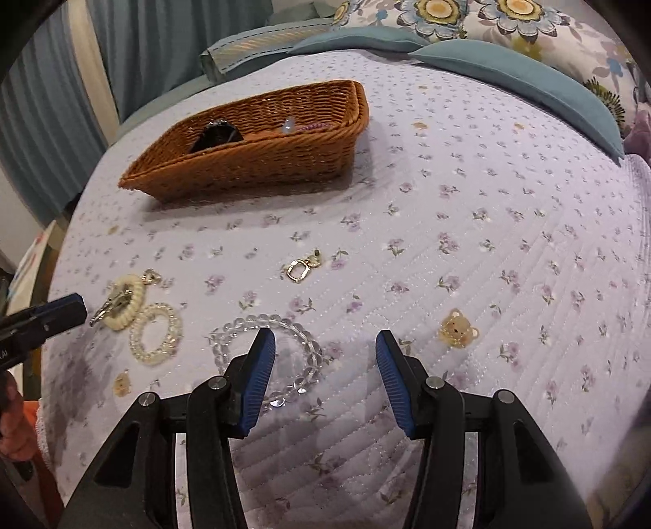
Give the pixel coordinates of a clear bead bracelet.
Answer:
(313, 359)

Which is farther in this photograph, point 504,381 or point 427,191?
point 427,191

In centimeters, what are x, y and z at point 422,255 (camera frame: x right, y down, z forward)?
(6.5, -1.0, 15.6)

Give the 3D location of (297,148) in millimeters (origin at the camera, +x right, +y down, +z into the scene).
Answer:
(-21, -95, 177)

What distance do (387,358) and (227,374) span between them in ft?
0.217

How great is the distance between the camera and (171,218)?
23.2cm

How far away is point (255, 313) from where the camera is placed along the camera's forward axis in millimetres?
153

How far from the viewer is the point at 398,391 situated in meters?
0.081

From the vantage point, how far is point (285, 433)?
10.4 centimetres

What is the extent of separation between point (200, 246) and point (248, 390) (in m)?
0.160

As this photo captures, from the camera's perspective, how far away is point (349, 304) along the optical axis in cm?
14.5

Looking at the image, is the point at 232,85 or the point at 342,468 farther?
the point at 232,85

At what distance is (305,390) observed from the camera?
0.118 meters

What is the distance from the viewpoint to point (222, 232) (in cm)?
20.6

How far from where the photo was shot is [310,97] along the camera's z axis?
0.280 m

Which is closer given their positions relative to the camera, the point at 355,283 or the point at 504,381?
the point at 504,381

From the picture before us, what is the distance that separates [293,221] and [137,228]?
0.661 ft

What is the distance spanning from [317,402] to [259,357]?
0.041 meters
